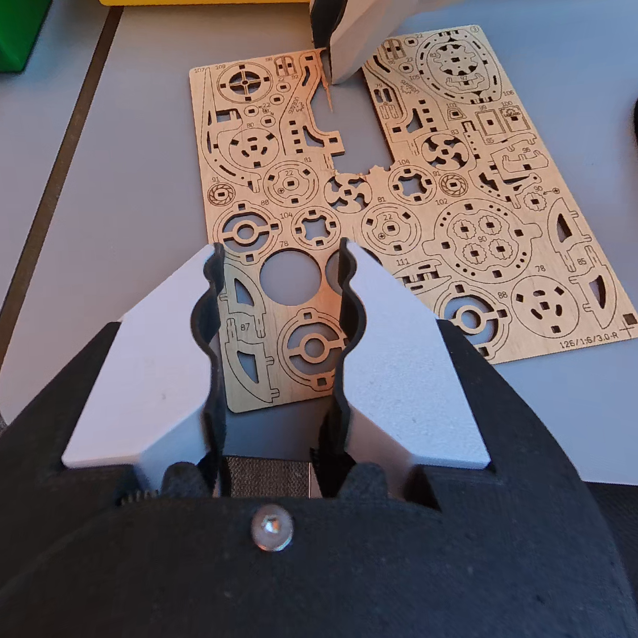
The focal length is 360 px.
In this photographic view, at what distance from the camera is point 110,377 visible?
75 mm

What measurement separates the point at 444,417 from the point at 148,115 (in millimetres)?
195

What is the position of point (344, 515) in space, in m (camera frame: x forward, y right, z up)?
(0.056, 0.003, -0.027)

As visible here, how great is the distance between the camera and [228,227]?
0.157m

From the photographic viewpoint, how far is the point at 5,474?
0.059 metres

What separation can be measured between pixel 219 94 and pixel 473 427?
0.191 meters

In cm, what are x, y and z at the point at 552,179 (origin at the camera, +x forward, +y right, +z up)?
(17.3, 10.7, 6.6)

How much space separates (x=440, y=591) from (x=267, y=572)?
2.1 cm

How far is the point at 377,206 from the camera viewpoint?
0.535 ft

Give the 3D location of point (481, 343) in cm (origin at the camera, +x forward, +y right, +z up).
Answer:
(15.1, 6.3, -0.8)

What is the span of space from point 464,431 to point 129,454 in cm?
6.1

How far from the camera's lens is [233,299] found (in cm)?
14.7

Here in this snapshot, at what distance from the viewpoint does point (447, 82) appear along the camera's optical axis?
186mm

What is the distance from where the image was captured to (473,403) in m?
0.078

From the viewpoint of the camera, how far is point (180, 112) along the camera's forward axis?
0.172m

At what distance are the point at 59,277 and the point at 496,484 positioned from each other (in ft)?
0.552

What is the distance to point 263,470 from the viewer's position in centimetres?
13.7
